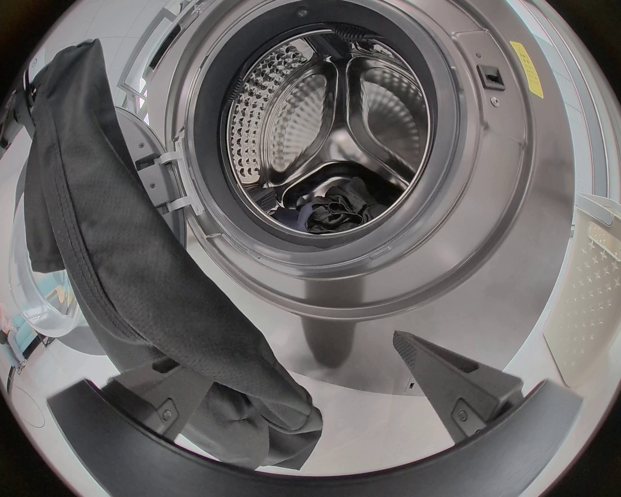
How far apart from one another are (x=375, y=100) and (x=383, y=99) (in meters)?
0.021

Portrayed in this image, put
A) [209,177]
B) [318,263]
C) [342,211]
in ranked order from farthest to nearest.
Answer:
[342,211] > [209,177] > [318,263]

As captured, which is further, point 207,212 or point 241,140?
point 241,140

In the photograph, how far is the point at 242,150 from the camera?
1.287ft

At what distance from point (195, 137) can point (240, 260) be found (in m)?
0.195

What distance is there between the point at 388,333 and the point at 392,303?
0.048 meters

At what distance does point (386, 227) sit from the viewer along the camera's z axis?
0.454 feet

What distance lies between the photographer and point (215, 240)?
252 millimetres

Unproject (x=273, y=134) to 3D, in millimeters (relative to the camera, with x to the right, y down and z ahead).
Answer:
(-113, -339, 437)

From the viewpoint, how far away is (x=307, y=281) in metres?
0.201

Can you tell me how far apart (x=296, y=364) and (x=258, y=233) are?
0.286 metres

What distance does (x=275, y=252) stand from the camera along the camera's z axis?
0.207 meters

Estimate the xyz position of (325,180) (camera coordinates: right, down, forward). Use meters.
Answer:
(0.037, -0.173, 0.415)

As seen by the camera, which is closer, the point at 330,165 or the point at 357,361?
the point at 357,361

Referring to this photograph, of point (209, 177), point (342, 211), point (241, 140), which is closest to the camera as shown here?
point (209, 177)

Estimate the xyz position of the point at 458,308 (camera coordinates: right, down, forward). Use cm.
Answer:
(15.1, 6.2, 13.1)

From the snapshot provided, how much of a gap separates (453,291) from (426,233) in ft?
0.219

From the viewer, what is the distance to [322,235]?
9.60 inches

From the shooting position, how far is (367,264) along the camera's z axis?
0.158 meters

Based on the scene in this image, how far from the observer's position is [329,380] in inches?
11.71

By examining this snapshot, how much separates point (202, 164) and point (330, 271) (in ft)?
0.768

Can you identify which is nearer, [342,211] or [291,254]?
[291,254]

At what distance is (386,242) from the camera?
0.462 ft
